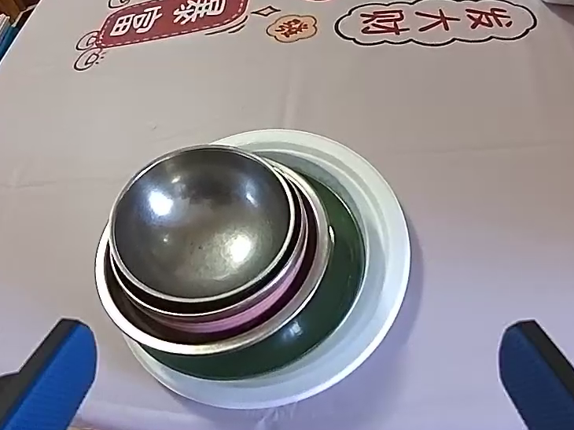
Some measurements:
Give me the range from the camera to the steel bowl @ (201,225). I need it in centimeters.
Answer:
approximately 27.4 centimeters
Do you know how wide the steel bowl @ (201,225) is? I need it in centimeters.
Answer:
approximately 11.1 centimeters
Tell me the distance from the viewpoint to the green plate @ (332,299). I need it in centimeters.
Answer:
approximately 28.3 centimeters
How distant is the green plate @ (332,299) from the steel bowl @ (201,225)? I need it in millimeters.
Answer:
approximately 90 millimeters
